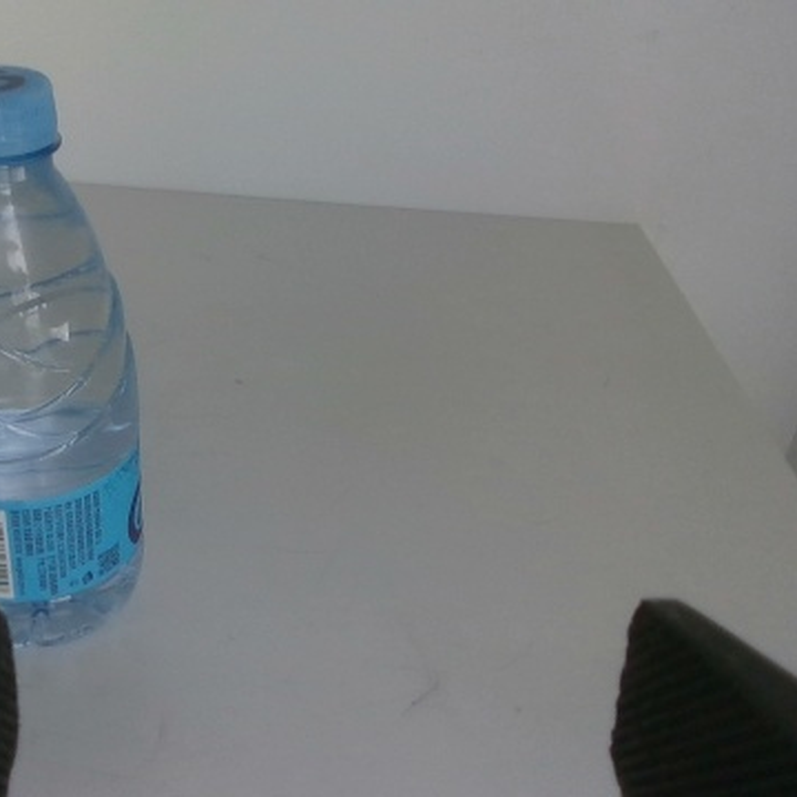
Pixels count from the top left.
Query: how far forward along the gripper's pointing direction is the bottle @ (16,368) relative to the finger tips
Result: 138 mm.
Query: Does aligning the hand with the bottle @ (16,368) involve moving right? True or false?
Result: False.
